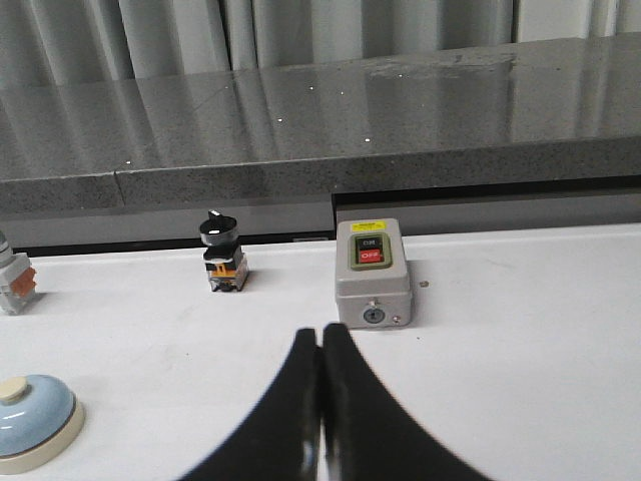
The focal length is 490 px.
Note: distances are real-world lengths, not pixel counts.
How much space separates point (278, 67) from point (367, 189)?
62.1 centimetres

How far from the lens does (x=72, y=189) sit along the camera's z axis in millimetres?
524

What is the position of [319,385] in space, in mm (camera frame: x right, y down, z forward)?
(0, 27, 86)

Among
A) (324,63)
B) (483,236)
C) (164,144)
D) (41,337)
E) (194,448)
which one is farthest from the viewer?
(324,63)

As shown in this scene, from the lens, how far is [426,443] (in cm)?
6.8

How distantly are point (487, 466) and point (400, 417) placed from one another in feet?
0.808

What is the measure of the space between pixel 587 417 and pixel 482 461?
0.074 m

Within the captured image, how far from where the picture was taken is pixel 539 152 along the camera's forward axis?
0.463m

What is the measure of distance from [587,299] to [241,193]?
33.0cm

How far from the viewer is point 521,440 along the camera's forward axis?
293 mm

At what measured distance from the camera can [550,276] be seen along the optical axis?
1.431ft

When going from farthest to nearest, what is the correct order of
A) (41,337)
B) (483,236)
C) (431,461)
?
(483,236)
(41,337)
(431,461)

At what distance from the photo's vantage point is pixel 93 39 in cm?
110.1

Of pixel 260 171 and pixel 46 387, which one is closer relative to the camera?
pixel 46 387

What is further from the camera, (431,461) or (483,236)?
(483,236)

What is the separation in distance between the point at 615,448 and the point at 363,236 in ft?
0.741

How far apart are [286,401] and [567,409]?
0.292 metres

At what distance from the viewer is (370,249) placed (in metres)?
0.408

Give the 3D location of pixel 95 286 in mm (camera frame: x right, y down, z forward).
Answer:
(-224, 58, 502)

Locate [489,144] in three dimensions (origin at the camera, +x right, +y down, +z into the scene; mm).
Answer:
(164, -80, 472)

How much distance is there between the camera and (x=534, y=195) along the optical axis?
49.9 centimetres

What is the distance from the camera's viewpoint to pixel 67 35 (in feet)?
3.593

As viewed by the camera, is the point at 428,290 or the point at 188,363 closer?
the point at 188,363
